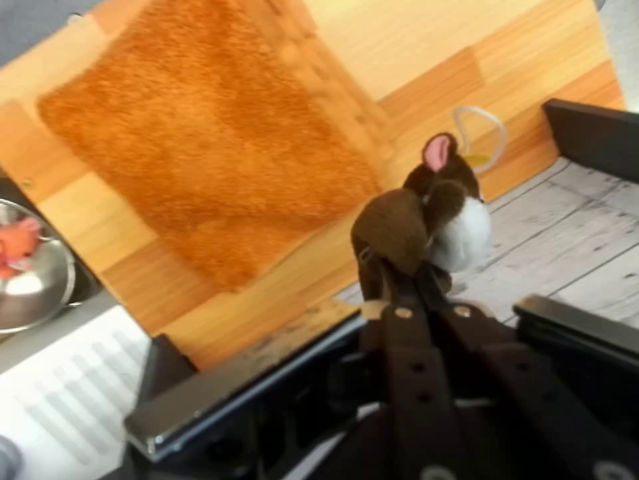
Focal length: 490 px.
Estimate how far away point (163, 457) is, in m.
0.08
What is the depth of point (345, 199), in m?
0.32
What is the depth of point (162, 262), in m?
0.35
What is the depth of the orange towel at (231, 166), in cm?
29.8
